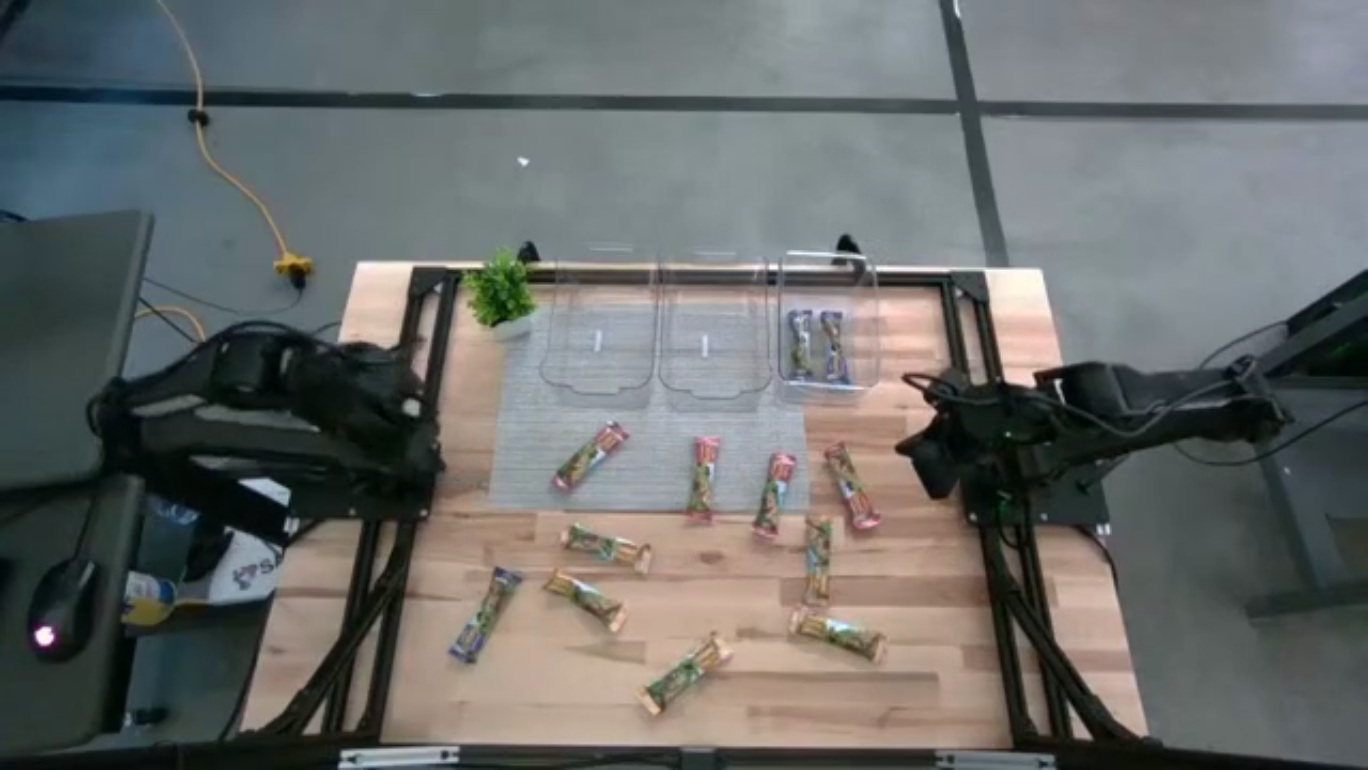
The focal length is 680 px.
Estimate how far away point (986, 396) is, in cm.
71.5
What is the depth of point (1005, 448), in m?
0.781
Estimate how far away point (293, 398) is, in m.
0.672
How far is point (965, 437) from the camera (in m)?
0.805
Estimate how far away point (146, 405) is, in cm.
70.3
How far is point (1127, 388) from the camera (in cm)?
70.6
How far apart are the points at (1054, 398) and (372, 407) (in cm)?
74.5
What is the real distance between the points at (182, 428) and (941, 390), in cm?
90.1
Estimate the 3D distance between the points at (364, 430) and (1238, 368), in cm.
96.3
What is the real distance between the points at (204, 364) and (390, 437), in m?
0.192
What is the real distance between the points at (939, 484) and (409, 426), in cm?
60.2
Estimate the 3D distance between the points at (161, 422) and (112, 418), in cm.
8.4
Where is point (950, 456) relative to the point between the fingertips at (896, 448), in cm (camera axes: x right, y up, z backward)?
3.3, -0.1, 9.8
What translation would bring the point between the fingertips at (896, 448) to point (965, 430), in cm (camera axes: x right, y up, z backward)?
4.9, 3.0, 10.2
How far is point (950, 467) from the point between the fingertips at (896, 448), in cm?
11.8
